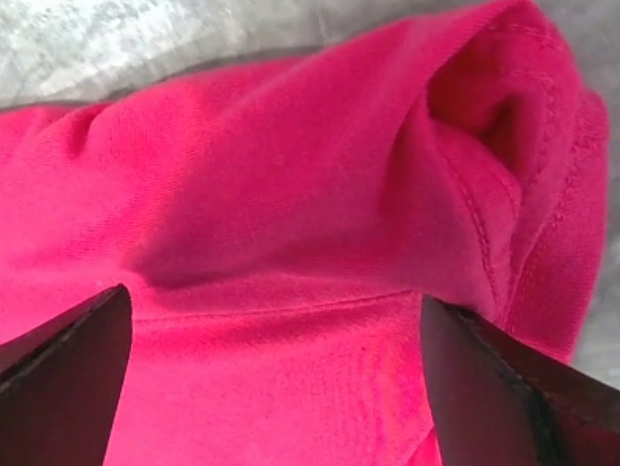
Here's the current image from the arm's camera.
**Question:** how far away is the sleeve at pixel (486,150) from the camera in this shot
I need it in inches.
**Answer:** 4.7 in.

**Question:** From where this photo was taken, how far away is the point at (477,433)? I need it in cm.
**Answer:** 10.2 cm.

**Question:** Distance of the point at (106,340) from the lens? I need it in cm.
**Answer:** 12.8 cm.

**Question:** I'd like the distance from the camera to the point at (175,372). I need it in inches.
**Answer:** 6.9 in.

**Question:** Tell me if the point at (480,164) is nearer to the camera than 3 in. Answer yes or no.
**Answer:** No.

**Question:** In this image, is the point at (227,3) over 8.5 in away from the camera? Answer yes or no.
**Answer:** No.

